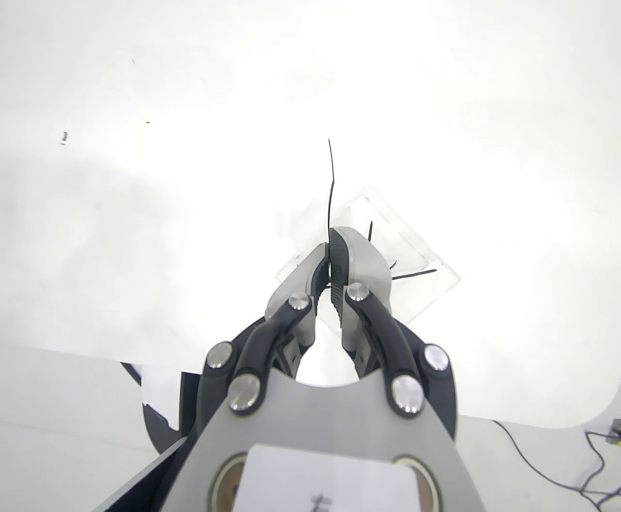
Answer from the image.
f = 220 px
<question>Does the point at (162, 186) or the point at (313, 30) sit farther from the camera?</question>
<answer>point at (162, 186)</answer>
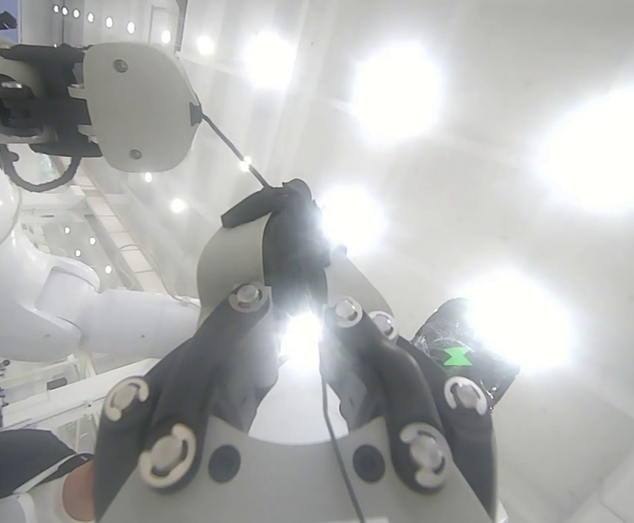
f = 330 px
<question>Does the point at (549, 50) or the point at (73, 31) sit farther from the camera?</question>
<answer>point at (73, 31)</answer>
